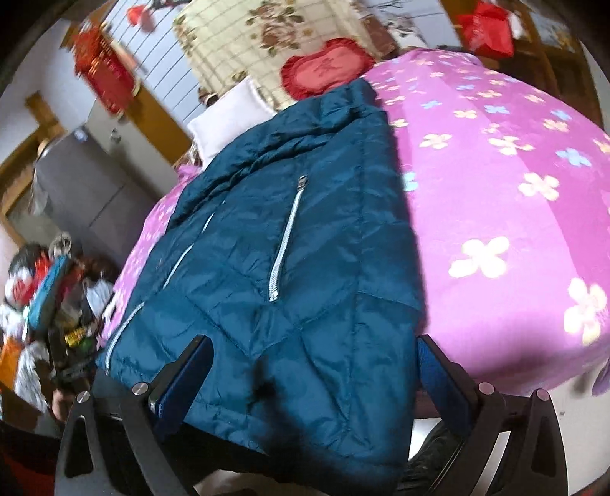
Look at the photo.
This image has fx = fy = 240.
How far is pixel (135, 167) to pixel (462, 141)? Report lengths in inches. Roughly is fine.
87
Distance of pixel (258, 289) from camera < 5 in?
No
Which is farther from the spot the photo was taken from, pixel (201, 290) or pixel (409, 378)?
pixel (201, 290)
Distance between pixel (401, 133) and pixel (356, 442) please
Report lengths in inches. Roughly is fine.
13
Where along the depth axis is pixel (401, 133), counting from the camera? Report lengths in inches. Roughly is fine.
11
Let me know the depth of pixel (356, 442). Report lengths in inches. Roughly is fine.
3
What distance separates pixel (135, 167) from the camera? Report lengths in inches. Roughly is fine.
62
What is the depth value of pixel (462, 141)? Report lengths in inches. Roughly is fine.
8
